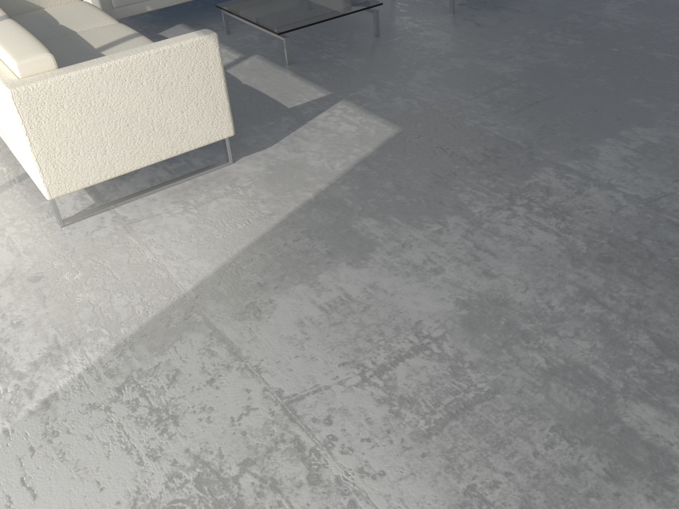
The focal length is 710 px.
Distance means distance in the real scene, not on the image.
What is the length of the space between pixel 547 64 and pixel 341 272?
2.05 m

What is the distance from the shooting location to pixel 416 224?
8.62ft

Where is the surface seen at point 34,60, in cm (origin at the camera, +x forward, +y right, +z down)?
(249, -107, -68)

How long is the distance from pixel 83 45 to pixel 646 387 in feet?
9.42

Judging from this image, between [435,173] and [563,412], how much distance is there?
132cm

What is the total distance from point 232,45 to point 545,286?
285cm

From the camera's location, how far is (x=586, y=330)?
210 cm

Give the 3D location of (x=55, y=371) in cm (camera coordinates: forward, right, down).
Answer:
(212, -85, 35)

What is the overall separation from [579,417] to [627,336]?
14.5 inches

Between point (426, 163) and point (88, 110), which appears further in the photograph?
point (426, 163)

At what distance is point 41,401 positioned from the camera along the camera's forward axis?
2.03 metres

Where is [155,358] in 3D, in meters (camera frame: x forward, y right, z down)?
(2.14, -0.56, 0.31)

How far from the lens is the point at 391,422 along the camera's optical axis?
1.87 metres

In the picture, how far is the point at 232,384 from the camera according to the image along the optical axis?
2.03 meters

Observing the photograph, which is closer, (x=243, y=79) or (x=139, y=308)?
(x=139, y=308)

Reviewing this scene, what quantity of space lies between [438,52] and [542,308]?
2.25m

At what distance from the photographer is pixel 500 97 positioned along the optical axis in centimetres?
348

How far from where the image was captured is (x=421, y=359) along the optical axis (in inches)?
80.8

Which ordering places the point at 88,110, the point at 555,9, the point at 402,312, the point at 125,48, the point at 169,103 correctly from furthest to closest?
the point at 555,9 > the point at 125,48 > the point at 169,103 > the point at 88,110 > the point at 402,312

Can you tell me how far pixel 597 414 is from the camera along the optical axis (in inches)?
72.4

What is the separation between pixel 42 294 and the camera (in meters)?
2.44

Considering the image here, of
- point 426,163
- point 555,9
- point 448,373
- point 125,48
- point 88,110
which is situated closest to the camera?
point 448,373

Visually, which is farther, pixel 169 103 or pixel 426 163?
pixel 426 163
